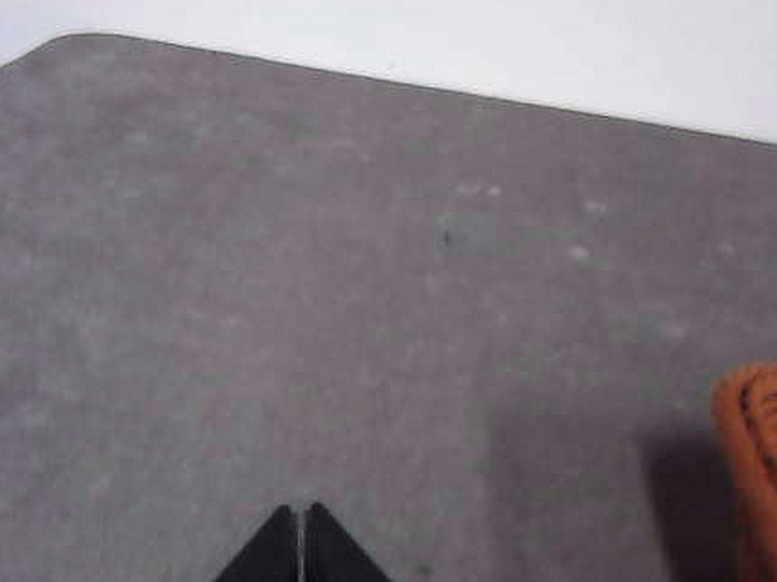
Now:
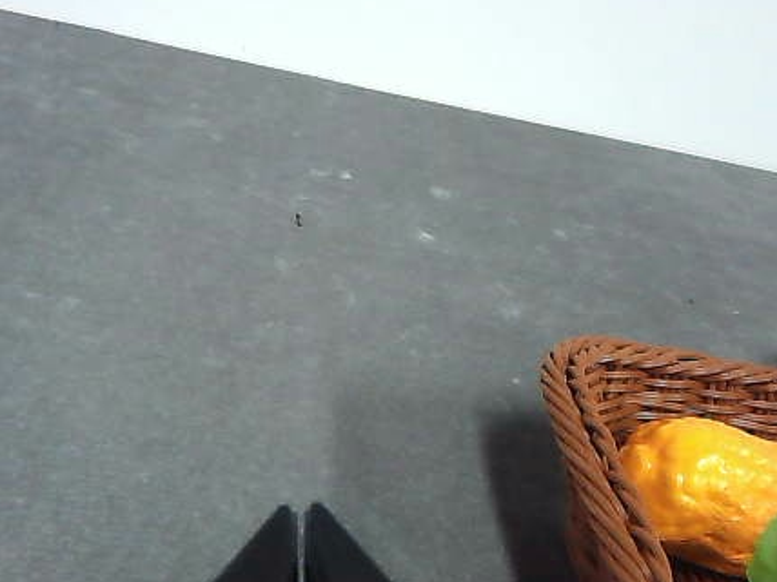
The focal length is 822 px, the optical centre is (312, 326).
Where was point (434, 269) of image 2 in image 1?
[589, 287]
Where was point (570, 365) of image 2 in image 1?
[745, 394]
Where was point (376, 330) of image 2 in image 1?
[529, 350]
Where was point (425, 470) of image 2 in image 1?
[584, 495]
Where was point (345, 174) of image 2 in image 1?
[494, 190]
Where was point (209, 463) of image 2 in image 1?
[366, 479]
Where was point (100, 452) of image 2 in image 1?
[264, 465]
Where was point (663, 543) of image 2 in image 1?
out of view
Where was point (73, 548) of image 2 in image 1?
hidden
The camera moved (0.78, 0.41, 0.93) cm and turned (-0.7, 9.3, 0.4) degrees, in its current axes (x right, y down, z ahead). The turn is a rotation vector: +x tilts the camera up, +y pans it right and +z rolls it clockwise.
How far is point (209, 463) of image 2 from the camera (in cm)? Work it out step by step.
Same point in image 1: (366, 479)
Lens distortion: small
Without the rotation = (366, 479) rotated by (0.7, -9.3, -0.4) degrees = (233, 469)
Parallax in x = 233 - 209 = 24 px
Pixels from centre = 233 - 312 = -79 px
Depth = (focal length × move right - pixels from centre × move ahead) / parallax = (822 × 0.78 - (-79) × 0.93) / 24 = (641.16 - (-73.47)) / 24 = 714.63 / 24 = 29.8 cm
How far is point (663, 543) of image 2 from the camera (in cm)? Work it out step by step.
Same point in image 1: out of view, so can't triangulate
Depth by eye ≈ 27.3 cm
